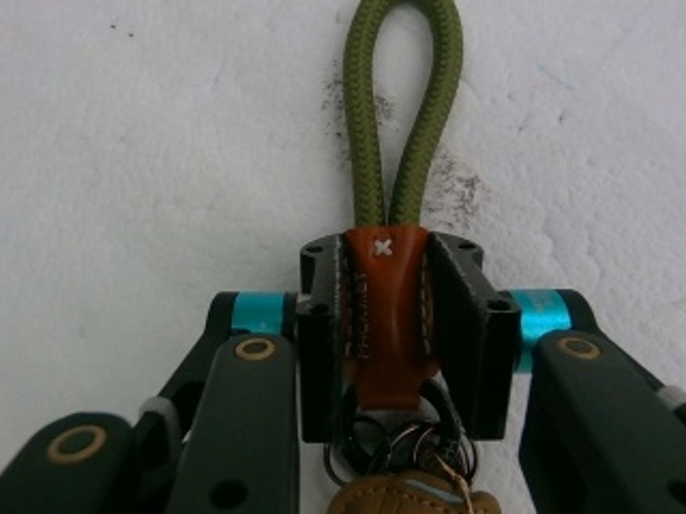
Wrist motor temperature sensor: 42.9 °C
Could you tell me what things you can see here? I can see a green cord loop with a brown leather sleeve, some metal rings, a tan leather piece, black gripper jaws with blue parts, and a white surface with dark smudges.
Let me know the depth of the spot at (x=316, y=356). 7.3 centimeters
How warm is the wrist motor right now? The wrist motor is at 42.9 °C.
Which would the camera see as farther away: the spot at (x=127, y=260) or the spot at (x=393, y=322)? the spot at (x=127, y=260)
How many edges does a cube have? Twelve edges
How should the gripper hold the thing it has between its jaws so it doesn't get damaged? Grip it firmly but gently across the leather part, so the leather isn't crushed or scratched.
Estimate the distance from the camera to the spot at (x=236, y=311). 8.1 centimeters
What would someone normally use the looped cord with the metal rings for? Holding and carrying keys
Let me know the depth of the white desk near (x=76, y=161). 11.6 centimeters
